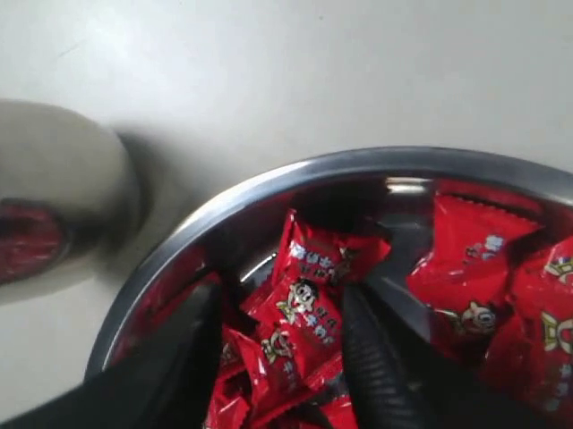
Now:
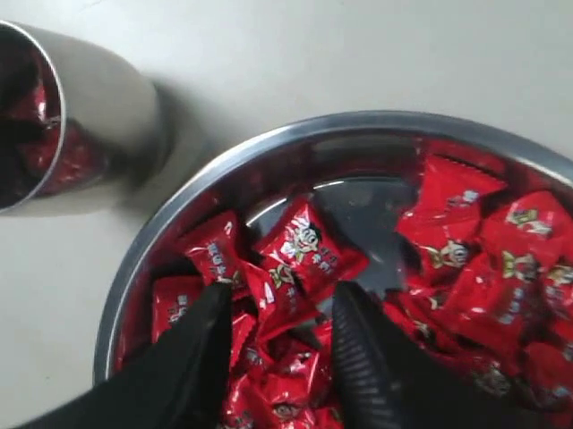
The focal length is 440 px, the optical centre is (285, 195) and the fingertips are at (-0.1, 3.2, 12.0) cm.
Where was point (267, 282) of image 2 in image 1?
[259, 357]
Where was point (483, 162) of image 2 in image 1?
[508, 200]
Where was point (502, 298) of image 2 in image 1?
[545, 378]
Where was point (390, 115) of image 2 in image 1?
[391, 153]
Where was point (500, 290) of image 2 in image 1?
[541, 368]
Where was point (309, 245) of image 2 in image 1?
[304, 304]
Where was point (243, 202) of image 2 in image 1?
[231, 260]
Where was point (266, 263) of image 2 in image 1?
[258, 331]
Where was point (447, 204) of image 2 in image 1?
[465, 254]
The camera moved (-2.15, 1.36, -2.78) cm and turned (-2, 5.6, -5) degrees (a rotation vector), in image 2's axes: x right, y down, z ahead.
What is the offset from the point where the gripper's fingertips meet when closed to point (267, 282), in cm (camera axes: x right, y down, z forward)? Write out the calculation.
Same point in image 1: (259, 357)
Lens distortion: small
Without the rotation = (259, 357) rotated by (2, -5.6, 5) degrees = (203, 337)
Shift in x = 203 - 267 = -64 px
Pixels from centre = 203 - 285 = -82 px
Depth = (focal length * move right - pixels from centre * move ahead) / shift = (440 * (-2.15) - (-82) * (-2.78)) / (-64) = (-946 - 227.96) / (-64) = -1173.96 / (-64) = 18.3 cm
Right of the camera = (x - centre x) * depth / focal length = (267 - 285) * 18.3 / 440 = -0.7 cm
Down from the camera = (y - centre y) * depth / focal length = (282 - 195) * 18.3 / 440 = 3.6 cm
Offset = (right, down, depth) - fingertips = (-0.7, 3.6, 18.3) - (-0.1, 3.2, 12.0) = (-0.6, 0.4, 6.3) cm
Between the fingers? no
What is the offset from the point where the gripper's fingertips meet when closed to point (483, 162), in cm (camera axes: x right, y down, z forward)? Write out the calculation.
Same point in image 1: (508, 200)
Lens distortion: small
Without the rotation = (508, 200) rotated by (2, -5.6, 5) degrees = (456, 202)
Shift in y = 202 - 162 = 40 px
Pixels from centre = 202 - 195 = 7 px
Depth = (focal length * move down - pixels from centre * move ahead) / shift = (440 * 1.36 - 7 * (-2.78)) / 40 = (598.4 - (-19.46)) / 40 = 617.86 / 40 = 15.4 cm
Right of the camera = (x - centre x) * depth / focal length = (483 - 285) * 15.4 / 440 = 6.9 cm
Down from the camera = (y - centre y) * depth / focal length = (162 - 195) * 15.4 / 440 = -1.2 cm
Offset = (right, down, depth) - fingertips = (6.9, -1.2, 15.4) - (-0.1, 3.2, 12.0) = (7.0, -4.4, 3.4) cm
Between the fingers? no
